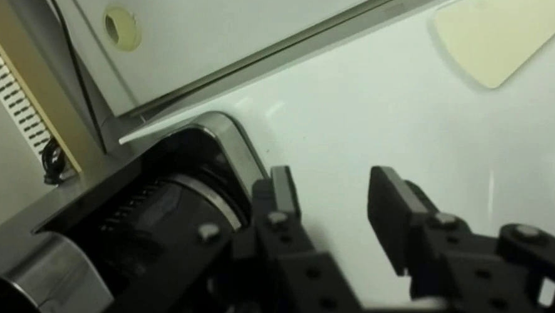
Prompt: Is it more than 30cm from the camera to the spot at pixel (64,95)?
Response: yep

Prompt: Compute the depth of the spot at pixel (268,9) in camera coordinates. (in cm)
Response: Judging by eye, the spot at pixel (268,9) is 45.3cm from the camera.

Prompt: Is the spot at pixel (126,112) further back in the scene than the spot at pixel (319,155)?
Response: yep

